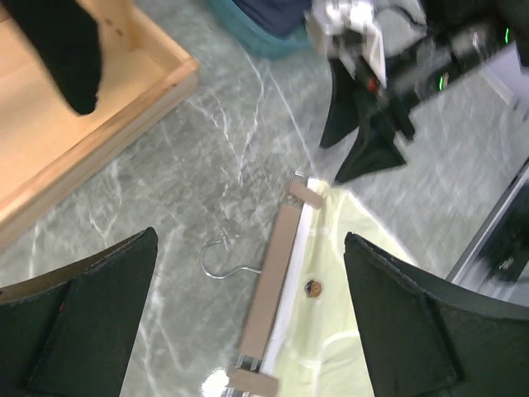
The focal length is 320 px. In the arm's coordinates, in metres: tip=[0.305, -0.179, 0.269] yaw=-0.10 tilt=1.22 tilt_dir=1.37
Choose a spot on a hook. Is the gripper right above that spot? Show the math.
Hook: pixel (210, 275)
Where the gripper would land: (204, 282)
Offset right in the image: about 0.006 m
Offset up in the image: about 0.009 m
Image right, in the arm's axes = (cos(yaw), sin(yaw)) = (cos(-0.10), sin(-0.10)) = (0.995, -0.100)
Image up, in the arm's axes = (-sin(yaw), cos(yaw)) = (0.100, 0.995)
Move = offset right * image right + offset up * image up = 0.006 * (0.995, -0.100) + 0.009 * (0.100, 0.995) = (0.007, 0.008) m
Target = tip + move = (0.305, -0.179) + (0.007, 0.008) = (0.312, -0.171) m
Length of the move = sqrt(0.007^2 + 0.008^2) = 0.011 m
Lined up (within 0.02 m)? 0.011 < 0.02, so yes
